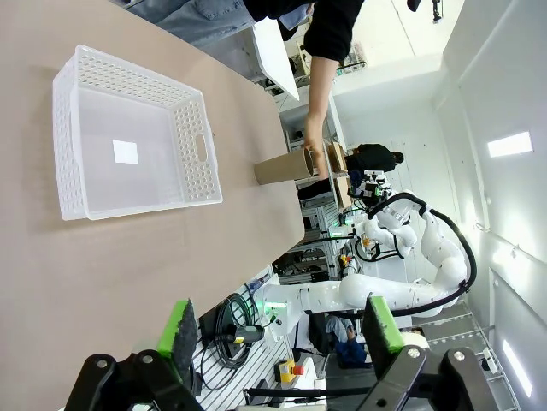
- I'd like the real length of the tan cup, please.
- 17.1 cm.
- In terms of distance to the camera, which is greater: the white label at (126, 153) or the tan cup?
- The tan cup is farther.
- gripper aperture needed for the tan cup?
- It's about 7.2 cm across.
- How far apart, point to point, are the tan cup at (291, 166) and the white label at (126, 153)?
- 49.4 cm or so.
